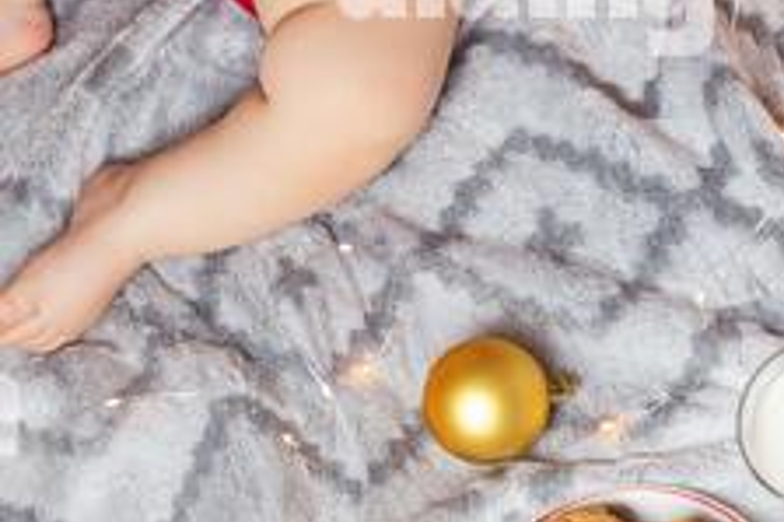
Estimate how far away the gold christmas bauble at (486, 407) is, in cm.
143.4
